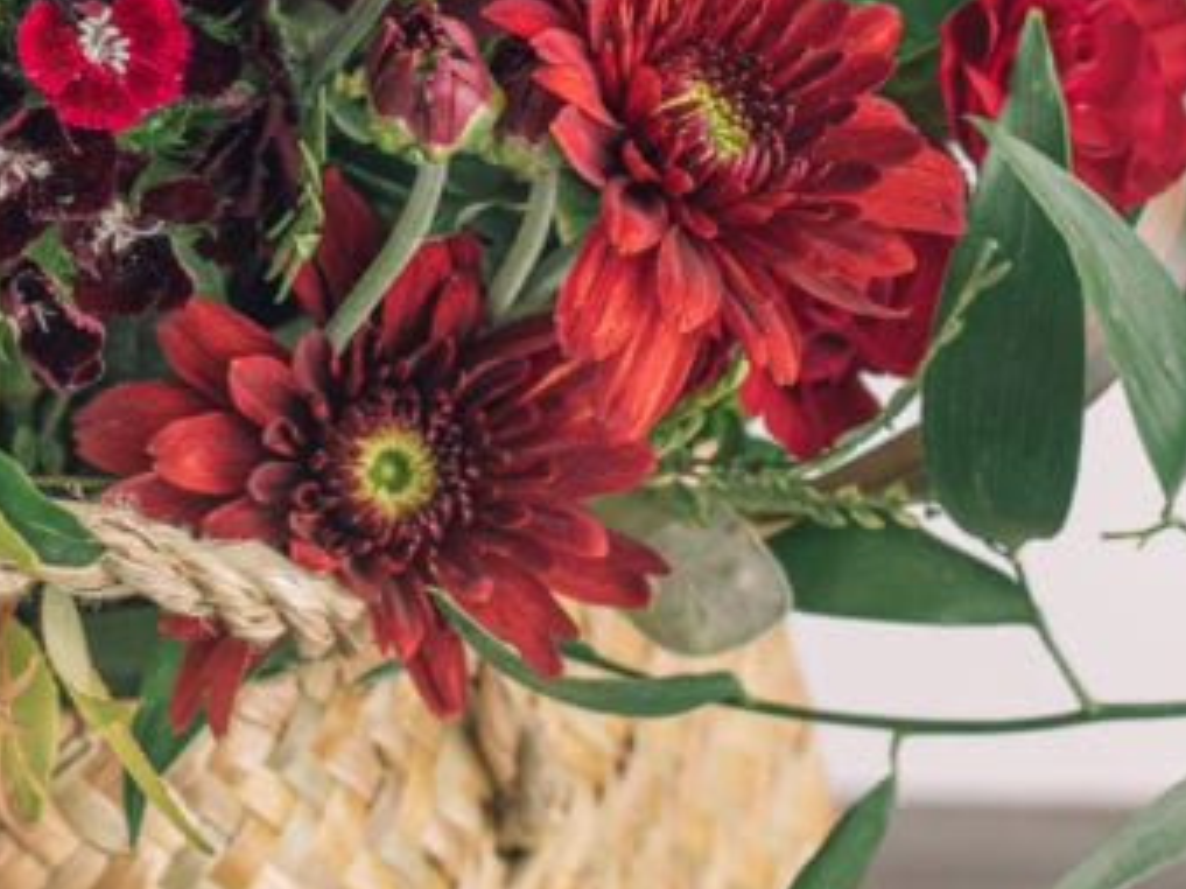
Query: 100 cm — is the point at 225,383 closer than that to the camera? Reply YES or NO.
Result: YES
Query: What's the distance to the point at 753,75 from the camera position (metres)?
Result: 0.482 m
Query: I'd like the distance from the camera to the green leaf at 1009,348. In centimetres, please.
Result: 50.6 cm
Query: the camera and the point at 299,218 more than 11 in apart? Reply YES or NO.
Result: YES
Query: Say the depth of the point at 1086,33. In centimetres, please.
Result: 51.8 cm
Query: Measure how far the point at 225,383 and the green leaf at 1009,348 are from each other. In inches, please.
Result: 3.7 in
